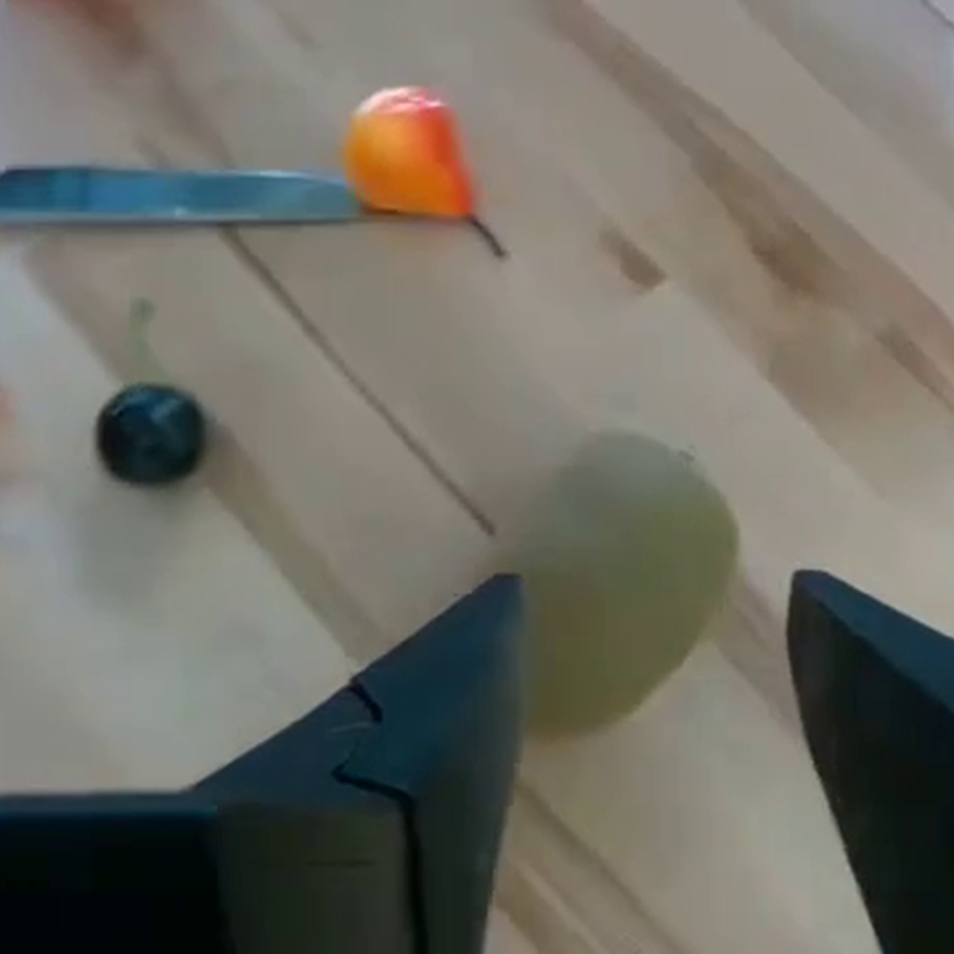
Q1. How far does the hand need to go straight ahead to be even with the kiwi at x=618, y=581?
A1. Approx. 70 mm.

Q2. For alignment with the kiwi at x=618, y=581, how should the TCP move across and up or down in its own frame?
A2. 5 mm to the left, 31 mm down.

